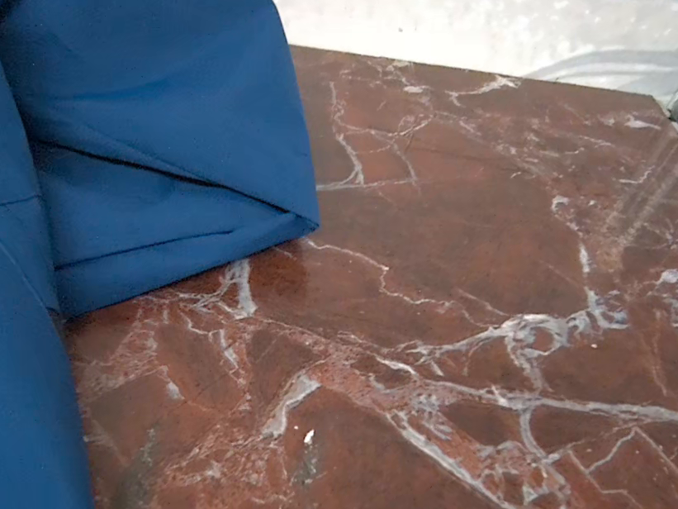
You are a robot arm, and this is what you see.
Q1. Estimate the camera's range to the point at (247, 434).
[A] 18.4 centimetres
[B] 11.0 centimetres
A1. A

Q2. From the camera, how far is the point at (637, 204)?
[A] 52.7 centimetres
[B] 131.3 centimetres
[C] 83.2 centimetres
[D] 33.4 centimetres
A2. D

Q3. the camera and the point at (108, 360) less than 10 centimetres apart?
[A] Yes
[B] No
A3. B

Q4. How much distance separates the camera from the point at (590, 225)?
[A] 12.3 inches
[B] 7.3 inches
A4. A

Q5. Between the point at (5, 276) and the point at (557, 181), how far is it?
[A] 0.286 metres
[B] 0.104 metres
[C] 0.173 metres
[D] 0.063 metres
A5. A

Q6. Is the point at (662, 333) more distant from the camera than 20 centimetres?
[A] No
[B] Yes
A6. B

